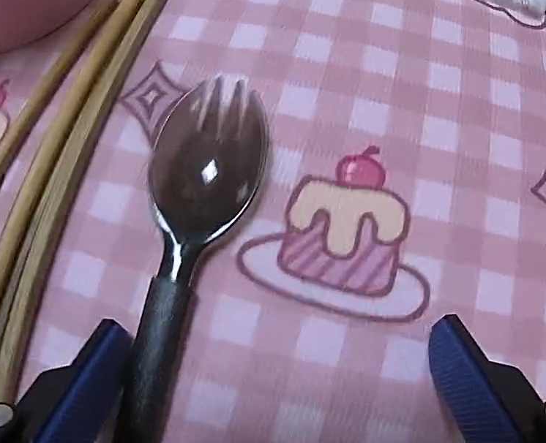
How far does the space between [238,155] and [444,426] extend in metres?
0.099

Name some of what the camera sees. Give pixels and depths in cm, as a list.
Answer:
- pink checked tablecloth [424, 82]: 14.8 cm
- spork [160, 309]: 12.0 cm

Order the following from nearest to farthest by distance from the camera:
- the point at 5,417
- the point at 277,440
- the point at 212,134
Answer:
the point at 5,417, the point at 277,440, the point at 212,134

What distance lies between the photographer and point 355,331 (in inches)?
4.78

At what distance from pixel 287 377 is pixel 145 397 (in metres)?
0.039

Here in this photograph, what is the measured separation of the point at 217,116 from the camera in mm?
139

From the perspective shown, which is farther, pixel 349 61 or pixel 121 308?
pixel 349 61

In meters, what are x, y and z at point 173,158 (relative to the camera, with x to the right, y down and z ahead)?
(-0.030, -0.019, 0.134)

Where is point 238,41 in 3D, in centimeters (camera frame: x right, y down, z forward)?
(-1.3, -6.6, 15.7)

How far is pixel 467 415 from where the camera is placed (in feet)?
0.296

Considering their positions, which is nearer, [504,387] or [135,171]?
[504,387]

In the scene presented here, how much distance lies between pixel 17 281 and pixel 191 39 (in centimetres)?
10.5

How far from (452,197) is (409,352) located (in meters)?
0.050

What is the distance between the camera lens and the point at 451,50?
15.3 centimetres

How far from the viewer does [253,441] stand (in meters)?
0.112

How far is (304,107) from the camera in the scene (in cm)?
14.6

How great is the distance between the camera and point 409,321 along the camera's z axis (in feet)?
0.399

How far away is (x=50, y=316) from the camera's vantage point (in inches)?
4.93
